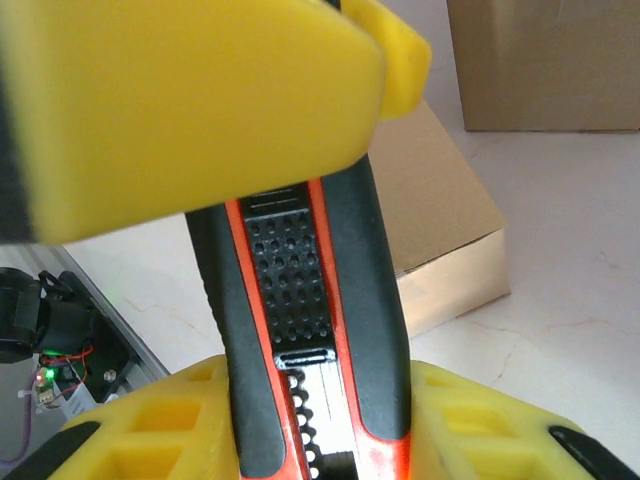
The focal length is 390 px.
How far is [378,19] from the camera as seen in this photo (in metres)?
0.083

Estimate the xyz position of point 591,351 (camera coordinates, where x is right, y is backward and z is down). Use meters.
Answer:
(0.193, -0.275, 0.079)

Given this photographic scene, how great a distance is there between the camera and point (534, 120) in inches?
12.72

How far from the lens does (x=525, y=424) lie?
6.4 centimetres

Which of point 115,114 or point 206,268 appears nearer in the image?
point 115,114

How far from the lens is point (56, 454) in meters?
0.057

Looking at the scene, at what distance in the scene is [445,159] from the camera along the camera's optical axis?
185mm

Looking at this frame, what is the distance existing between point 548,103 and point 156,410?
1.103ft

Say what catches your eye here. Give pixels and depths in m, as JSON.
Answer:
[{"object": "knife", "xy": [296, 280], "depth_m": 0.072}]

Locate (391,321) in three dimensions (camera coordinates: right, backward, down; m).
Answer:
(0.014, -0.072, 0.015)

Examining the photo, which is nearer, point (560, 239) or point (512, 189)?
point (560, 239)

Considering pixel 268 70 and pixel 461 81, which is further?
pixel 461 81

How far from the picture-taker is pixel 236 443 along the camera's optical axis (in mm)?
77

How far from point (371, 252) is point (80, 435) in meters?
0.056

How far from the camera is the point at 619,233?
11.41 inches

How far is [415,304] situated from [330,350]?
0.168m

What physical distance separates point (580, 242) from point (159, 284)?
0.431 meters

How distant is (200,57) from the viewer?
0.119 ft
